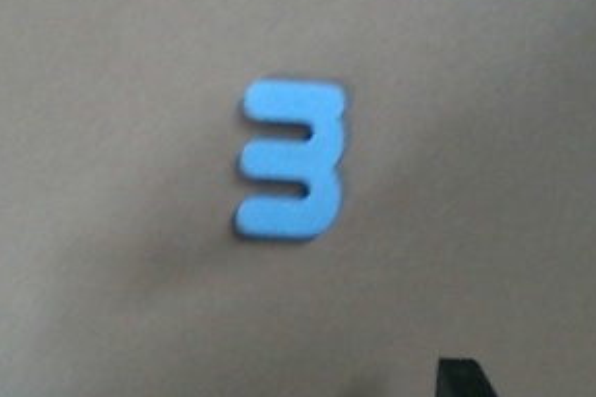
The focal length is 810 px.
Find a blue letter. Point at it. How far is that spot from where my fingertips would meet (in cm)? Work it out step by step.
Where the fingertips would meet: at (200, 396), depth ≈ 16.4 cm
Blue letter: at (288, 104), depth ≈ 19.1 cm
Ahead = object depth - fingertip depth = 19.1 - 16.4 = 2.7 cm
Right of the fingertips ≈ 1.9 cm
Down from the fingertips ≈ -6.0 cm
Total distance = sqrt(ahead^2 + right^2 + down^2) = sqrt(2.7^2 + 1.9^2 + (-6.0)^2) = 6.8 cm
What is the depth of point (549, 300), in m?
0.20
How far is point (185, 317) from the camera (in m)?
0.20
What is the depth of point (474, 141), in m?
0.20
